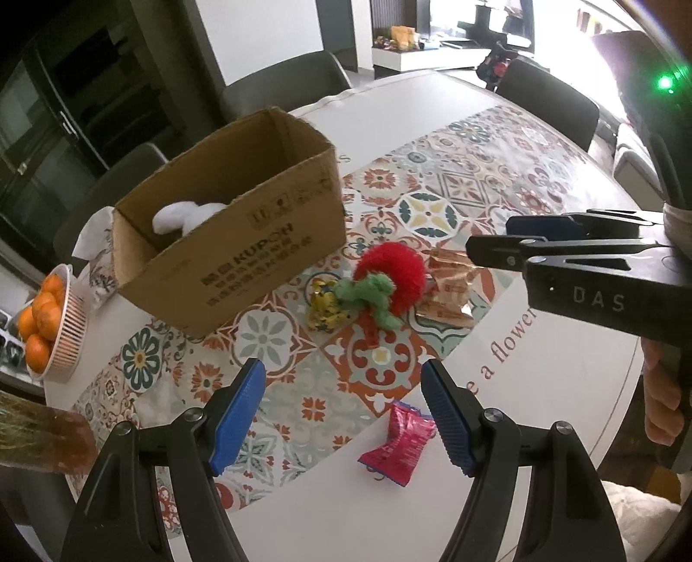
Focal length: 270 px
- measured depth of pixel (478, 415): 7.5 centimetres.
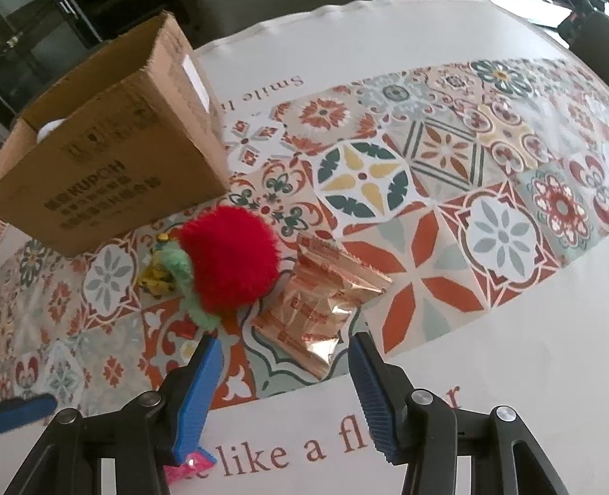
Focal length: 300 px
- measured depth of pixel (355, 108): 30.1 centimetres.
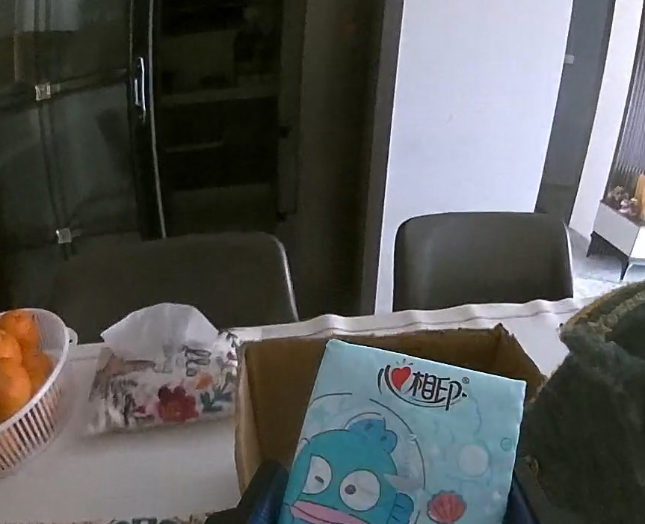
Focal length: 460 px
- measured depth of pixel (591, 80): 254.9 centimetres.
